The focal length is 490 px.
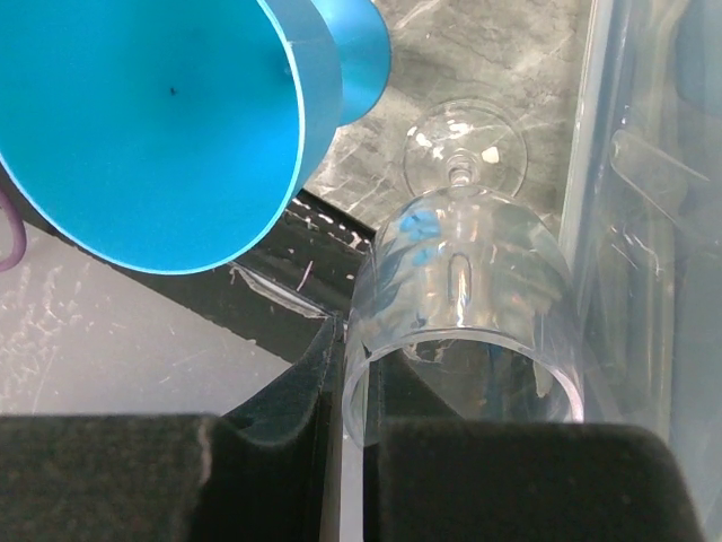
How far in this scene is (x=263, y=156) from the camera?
177mm

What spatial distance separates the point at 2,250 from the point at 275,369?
0.22 m

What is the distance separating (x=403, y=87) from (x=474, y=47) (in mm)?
41

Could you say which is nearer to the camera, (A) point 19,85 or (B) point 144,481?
(B) point 144,481

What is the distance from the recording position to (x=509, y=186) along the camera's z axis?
0.27m

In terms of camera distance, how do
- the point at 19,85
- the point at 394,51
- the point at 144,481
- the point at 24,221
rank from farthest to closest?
1. the point at 24,221
2. the point at 394,51
3. the point at 19,85
4. the point at 144,481

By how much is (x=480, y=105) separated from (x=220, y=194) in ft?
0.51

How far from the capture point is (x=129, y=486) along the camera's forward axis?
0.03m

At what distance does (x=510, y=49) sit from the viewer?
23.7 cm

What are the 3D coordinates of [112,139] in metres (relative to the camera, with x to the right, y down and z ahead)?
(-0.076, -0.040, 0.152)

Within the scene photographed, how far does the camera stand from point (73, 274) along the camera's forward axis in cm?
36.0

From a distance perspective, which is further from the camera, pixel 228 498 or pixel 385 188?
pixel 385 188

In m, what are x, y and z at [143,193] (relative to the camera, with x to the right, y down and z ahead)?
(-0.066, -0.024, 0.152)

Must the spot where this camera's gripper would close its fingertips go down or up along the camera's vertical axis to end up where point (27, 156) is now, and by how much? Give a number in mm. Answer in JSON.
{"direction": "up", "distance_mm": 48}

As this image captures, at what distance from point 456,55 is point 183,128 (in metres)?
0.14

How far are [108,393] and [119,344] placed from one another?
0.192ft

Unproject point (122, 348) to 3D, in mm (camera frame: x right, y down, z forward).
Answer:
(-185, 60, 386)

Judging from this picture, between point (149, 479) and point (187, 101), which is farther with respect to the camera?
point (187, 101)

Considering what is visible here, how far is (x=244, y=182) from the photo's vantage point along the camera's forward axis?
0.16m

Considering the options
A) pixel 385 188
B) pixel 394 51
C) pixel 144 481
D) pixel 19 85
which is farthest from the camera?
pixel 385 188

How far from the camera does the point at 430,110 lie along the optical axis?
25.9 centimetres

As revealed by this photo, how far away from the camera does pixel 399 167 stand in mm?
277

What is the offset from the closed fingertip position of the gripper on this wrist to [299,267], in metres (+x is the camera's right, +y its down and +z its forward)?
(-0.040, -0.021, 0.170)

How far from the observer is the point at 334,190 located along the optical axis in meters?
0.29

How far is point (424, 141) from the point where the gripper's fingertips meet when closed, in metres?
0.15

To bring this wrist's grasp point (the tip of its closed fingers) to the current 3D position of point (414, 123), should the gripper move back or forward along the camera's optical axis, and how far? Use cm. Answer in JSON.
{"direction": "forward", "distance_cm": 11.5}

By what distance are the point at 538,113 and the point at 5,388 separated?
0.48 meters
